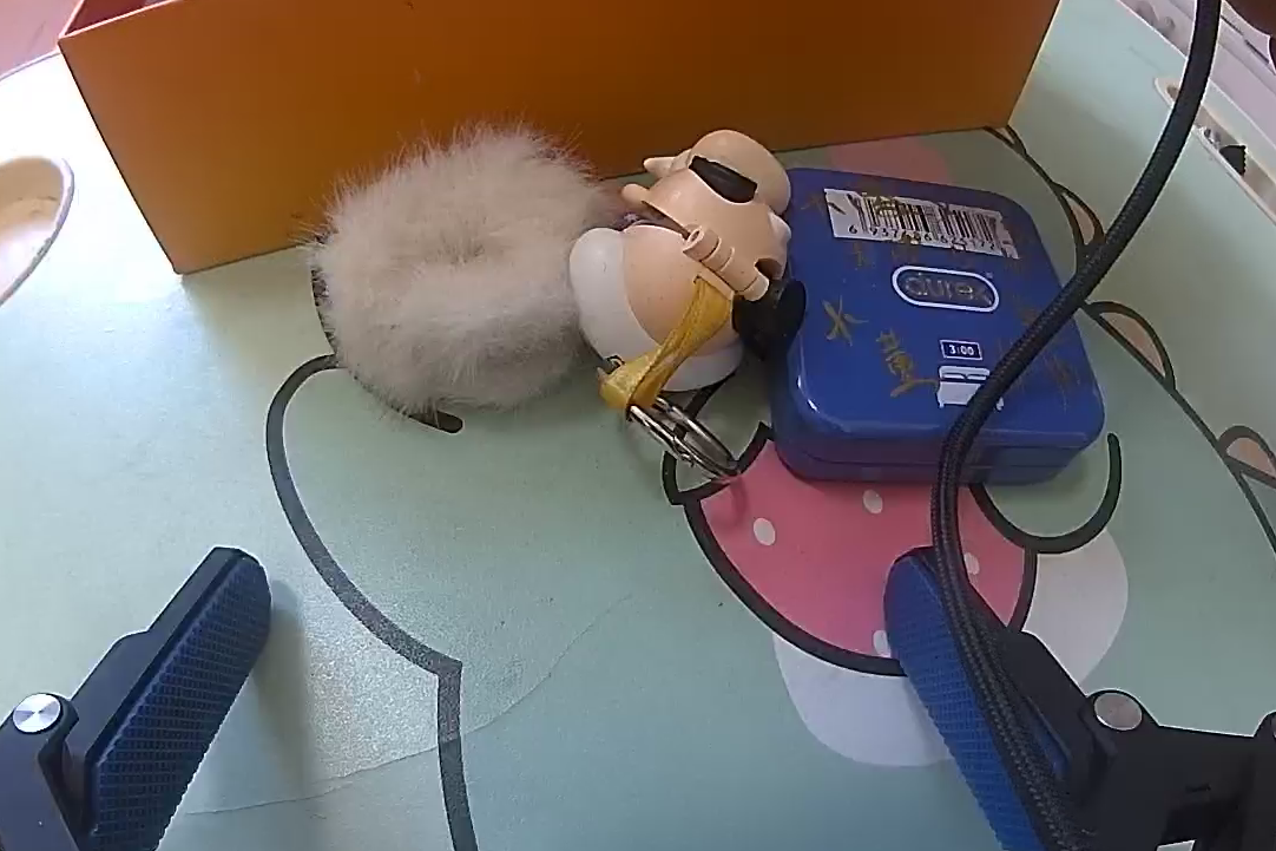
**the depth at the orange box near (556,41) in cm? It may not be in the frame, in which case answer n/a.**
approx. 13.5 cm

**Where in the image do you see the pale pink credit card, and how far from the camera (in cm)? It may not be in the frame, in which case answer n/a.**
n/a

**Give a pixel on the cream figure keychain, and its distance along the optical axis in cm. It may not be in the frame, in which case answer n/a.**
(685,276), 11.3 cm

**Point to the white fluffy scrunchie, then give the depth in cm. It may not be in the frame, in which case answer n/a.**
(436,276), 11.9 cm

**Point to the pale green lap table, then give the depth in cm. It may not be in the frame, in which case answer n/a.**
(109,489), 12.2 cm

